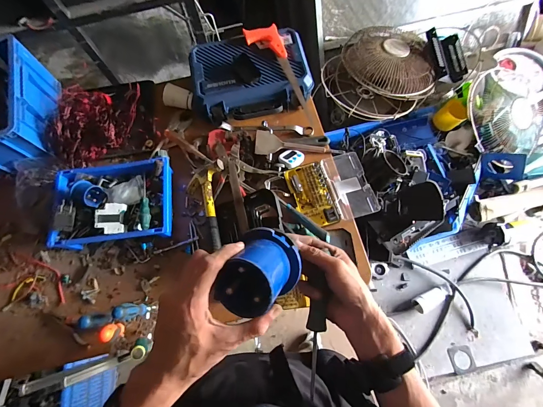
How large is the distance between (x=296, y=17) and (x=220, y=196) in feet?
3.912

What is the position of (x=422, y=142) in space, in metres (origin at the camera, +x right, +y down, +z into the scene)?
(0.673, -0.269, 1.242)

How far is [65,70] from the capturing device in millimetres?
1178

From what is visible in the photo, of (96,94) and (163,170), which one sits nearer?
(163,170)

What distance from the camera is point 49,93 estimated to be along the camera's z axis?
2.849 feet

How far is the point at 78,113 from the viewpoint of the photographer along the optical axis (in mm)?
805

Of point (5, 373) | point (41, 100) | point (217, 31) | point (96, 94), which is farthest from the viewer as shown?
point (217, 31)

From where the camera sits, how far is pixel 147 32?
3.747 ft

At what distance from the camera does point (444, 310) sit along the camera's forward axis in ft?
4.494

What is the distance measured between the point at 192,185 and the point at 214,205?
0.350ft

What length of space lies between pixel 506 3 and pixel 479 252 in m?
1.385

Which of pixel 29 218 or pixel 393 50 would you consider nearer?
pixel 29 218

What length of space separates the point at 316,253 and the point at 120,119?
76.3 centimetres

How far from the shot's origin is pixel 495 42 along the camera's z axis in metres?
1.658

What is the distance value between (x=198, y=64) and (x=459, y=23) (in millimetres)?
1541

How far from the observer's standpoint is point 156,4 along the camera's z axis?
853 mm

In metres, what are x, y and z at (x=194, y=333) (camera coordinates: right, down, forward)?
(-0.075, 0.127, 0.273)

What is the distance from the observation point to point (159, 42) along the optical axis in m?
1.197

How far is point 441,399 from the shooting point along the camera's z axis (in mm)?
1231

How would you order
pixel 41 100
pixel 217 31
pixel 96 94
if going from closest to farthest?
pixel 41 100 < pixel 96 94 < pixel 217 31

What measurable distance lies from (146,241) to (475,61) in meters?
1.592

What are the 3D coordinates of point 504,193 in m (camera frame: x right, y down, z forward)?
(1.073, -0.044, 1.286)

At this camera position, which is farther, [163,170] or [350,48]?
[350,48]
